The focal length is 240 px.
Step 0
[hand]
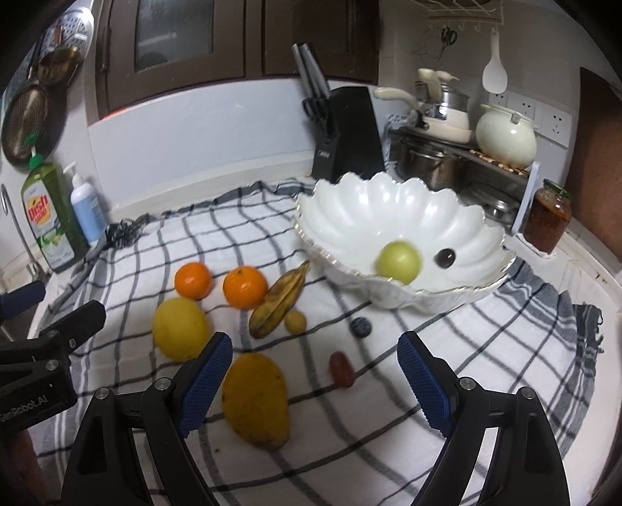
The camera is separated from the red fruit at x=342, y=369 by 7.1in.
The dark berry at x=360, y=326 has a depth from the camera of 8.5in.
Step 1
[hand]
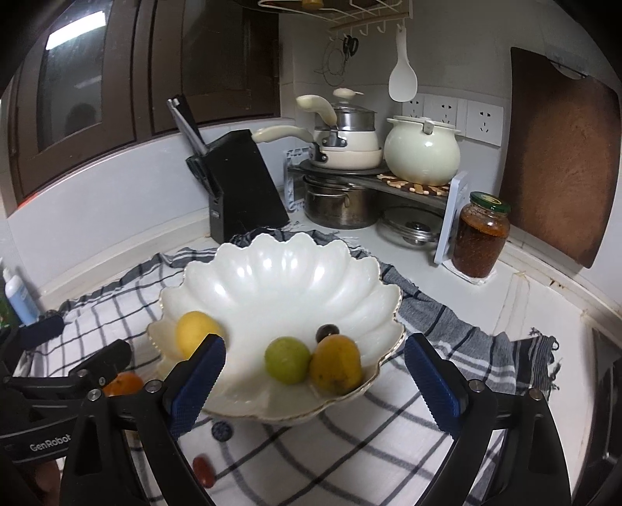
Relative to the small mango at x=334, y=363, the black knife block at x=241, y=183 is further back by 9.0in.
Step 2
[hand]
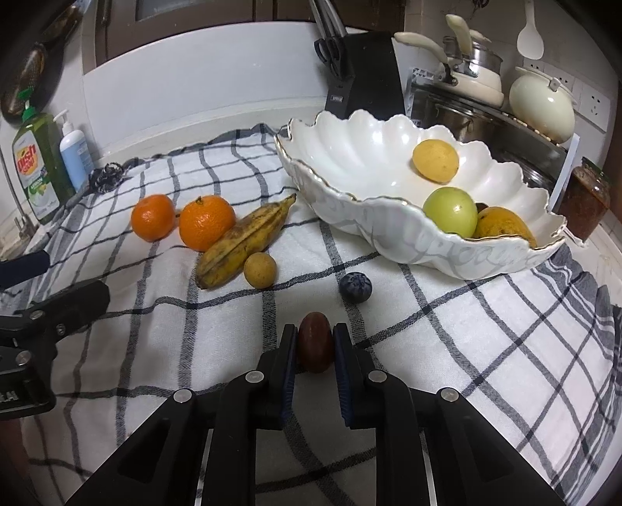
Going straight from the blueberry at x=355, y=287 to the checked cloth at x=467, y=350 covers 3.4in.
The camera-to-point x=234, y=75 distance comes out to 13.3in.
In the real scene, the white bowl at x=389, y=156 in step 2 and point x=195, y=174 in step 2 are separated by 10.4in, point to point.
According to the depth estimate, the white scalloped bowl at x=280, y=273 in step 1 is 14.3in from the camera.
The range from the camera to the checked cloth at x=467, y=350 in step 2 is 4.9in.
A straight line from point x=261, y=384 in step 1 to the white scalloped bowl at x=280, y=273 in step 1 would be 6.9in long.
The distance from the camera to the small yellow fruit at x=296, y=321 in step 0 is 8.4in.
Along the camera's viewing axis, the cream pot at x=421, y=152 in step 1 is 14.3in out.
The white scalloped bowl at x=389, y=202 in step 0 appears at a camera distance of 15.0in.
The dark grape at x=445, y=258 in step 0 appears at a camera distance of 10.9in.
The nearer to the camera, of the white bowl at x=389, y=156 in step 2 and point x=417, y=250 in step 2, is point x=417, y=250 in step 2.
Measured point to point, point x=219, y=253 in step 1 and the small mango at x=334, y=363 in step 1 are 9.3in apart.
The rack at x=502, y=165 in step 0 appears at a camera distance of 13.7in.
